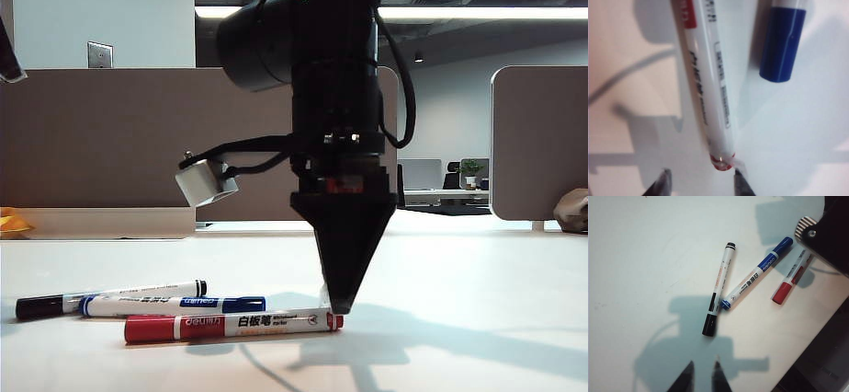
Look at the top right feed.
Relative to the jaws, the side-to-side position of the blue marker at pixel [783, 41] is 4 centimeters to the right.
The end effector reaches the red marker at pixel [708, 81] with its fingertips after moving 0 centimeters to the right, 4 centimeters up and 2 centimeters forward.
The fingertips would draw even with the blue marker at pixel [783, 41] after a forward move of 2 centimeters.
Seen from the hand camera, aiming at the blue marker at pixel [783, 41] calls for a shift up.
